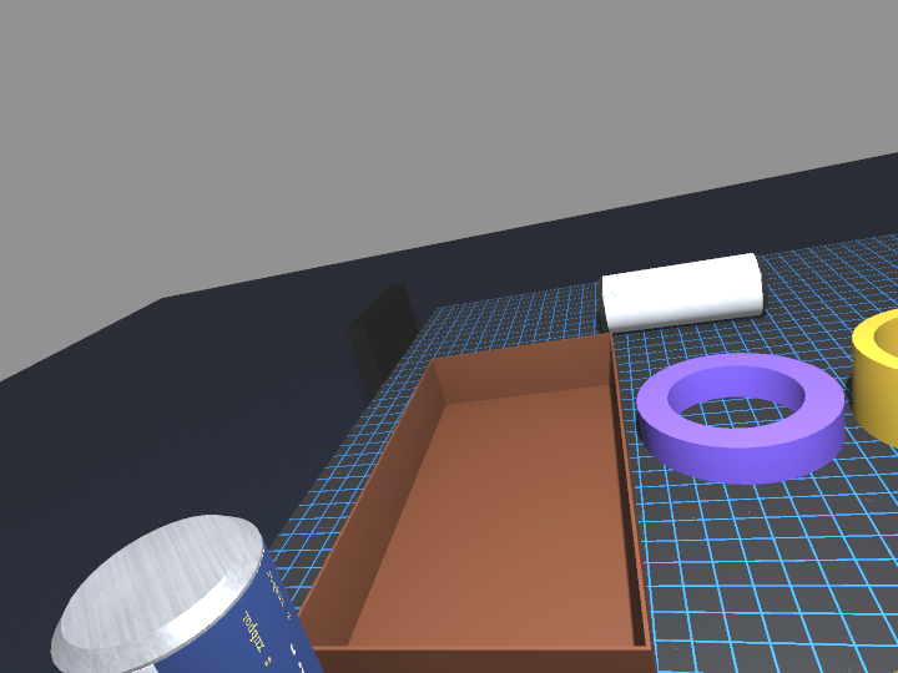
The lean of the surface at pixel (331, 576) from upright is 0 degrees.
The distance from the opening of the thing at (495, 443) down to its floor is 4.3 centimeters.
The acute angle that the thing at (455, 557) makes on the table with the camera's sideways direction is 78 degrees.
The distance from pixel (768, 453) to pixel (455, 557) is 17.6 centimeters.
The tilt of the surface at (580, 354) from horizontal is 90 degrees.
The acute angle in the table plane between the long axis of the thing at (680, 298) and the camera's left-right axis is 15 degrees.
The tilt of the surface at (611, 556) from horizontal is 0 degrees.
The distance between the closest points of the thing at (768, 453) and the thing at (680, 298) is 9.4 centimeters.
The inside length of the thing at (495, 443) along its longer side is 26.7 centimeters.
